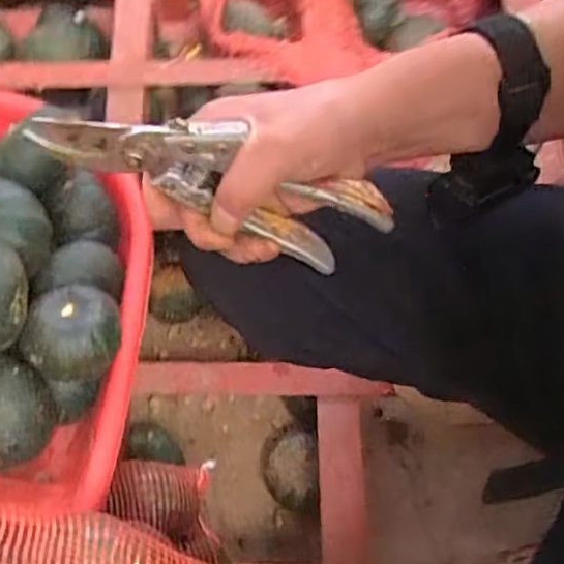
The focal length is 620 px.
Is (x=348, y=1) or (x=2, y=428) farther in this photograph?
(x=348, y=1)

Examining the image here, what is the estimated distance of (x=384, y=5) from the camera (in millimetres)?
1019

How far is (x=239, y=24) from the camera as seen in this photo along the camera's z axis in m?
1.012

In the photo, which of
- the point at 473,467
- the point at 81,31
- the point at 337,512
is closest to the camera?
the point at 337,512

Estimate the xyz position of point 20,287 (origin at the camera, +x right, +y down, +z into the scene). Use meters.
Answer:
(-0.203, 0.005, 0.459)

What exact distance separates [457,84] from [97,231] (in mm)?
356

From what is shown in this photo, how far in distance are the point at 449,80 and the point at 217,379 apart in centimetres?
44.5

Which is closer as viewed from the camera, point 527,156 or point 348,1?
point 527,156

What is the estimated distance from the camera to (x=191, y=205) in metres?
0.354

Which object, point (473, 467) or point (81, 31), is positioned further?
point (81, 31)

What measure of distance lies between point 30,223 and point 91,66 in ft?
1.424

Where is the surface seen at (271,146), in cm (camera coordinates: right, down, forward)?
(-0.8, -6.4, 32.4)

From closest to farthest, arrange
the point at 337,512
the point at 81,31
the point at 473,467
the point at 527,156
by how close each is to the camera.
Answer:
1. the point at 527,156
2. the point at 337,512
3. the point at 473,467
4. the point at 81,31

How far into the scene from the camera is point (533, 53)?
0.396 metres

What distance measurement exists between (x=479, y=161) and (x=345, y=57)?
1.911 feet

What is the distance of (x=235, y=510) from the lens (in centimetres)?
78.2

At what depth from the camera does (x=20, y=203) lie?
1.745ft

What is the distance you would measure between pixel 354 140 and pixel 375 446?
0.583 meters

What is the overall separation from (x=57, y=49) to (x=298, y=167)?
74.3cm

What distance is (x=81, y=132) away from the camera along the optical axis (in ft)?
1.085

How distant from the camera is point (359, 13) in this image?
1006 mm

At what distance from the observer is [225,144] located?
328 mm

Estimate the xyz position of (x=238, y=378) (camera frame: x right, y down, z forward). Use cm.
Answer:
(-5.4, 11.7, 72.0)
